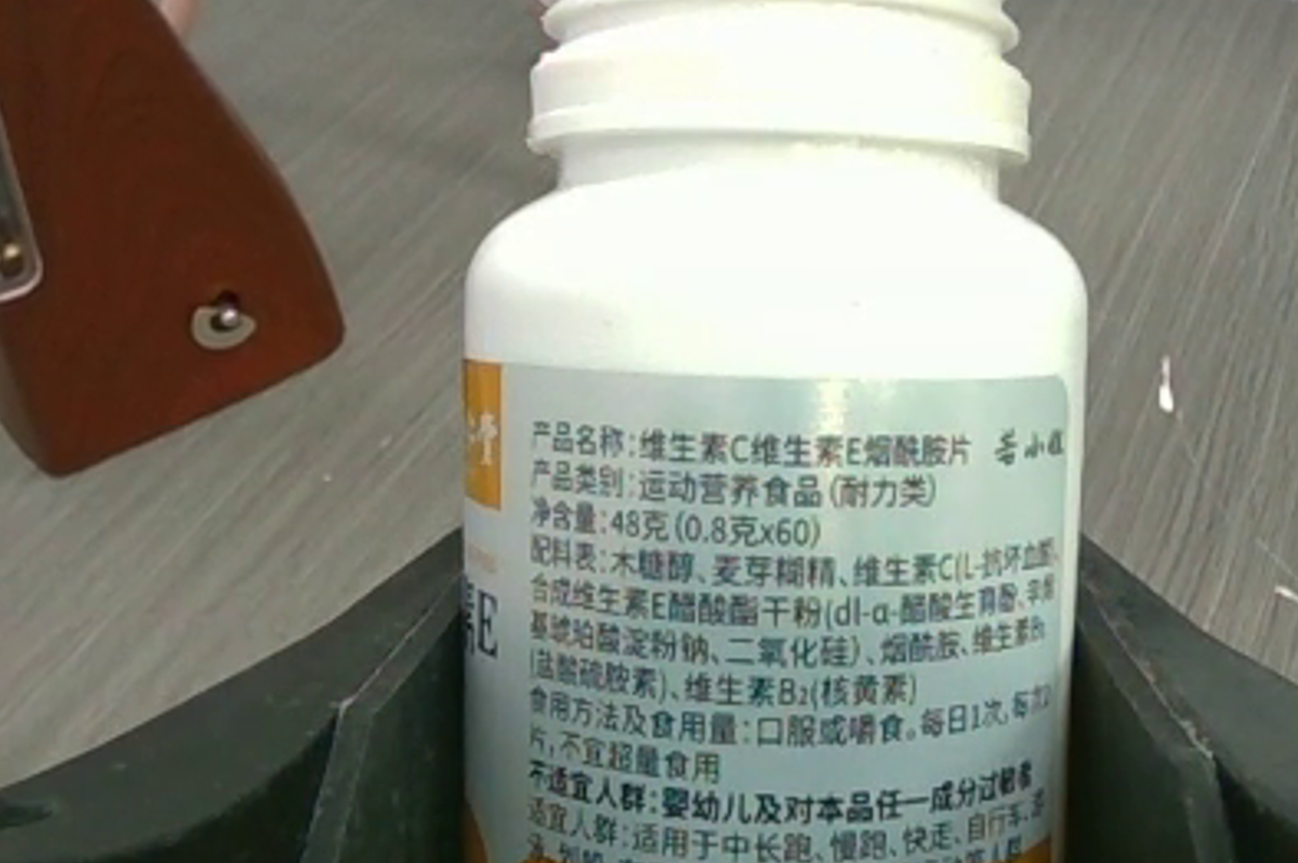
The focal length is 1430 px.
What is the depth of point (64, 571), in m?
0.421
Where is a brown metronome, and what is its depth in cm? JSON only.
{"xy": [67, 176], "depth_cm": 40.6}
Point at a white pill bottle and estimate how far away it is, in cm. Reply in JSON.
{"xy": [779, 439], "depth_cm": 9.3}
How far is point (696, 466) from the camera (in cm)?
9.4
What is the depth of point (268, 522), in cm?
43.5
